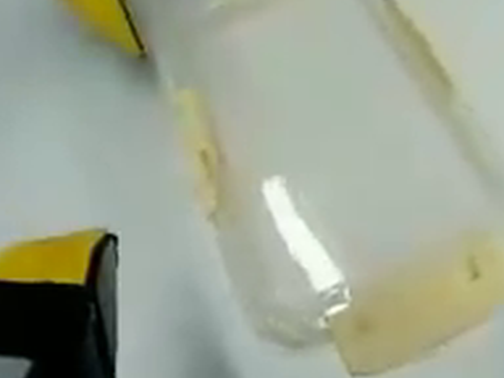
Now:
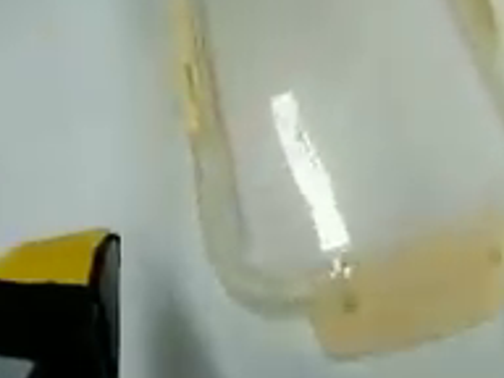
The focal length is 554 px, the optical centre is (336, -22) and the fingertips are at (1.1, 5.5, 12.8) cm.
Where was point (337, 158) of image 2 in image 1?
[325, 215]
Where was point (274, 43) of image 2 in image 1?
[263, 134]
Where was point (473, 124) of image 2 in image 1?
[441, 169]
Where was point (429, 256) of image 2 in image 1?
[418, 274]
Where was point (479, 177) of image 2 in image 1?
[449, 208]
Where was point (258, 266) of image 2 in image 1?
[280, 303]
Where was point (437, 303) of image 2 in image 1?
[433, 316]
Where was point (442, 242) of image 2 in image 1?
[428, 266]
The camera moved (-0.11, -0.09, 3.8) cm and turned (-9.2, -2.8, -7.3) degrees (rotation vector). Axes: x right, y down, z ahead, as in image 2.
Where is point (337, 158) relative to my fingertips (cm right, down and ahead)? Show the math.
Same point in image 1: (325, 215)
Lens distortion: too large to triangulate
Depth ≈ 17.0 cm
Right of the camera ≈ 0.0 cm
Down from the camera ≈ 5.7 cm
Offset = (right, down, depth) − fingertips = (0.0, 5.7, 17.0) − (1.1, 5.5, 12.8) = (-1.1, 0.2, 4.2) cm
Between the fingers? no
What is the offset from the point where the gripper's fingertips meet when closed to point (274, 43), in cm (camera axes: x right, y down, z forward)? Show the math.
Same point in image 1: (263, 134)
Lens distortion: too large to triangulate
Depth ≈ 20.3 cm
Right of the camera = (x − centre x) × depth / focal length = (274 − 336) × 20.3 / 554 = -2.3 cm
Down from the camera = (y − centre y) × depth / focal length = (43 − (-22)) × 20.3 / 554 = 2.4 cm
Offset = (right, down, depth) − fingertips = (-2.3, 2.4, 20.3) − (1.1, 5.5, 12.8) = (-3.4, -3.1, 7.5) cm
Between the fingers? no
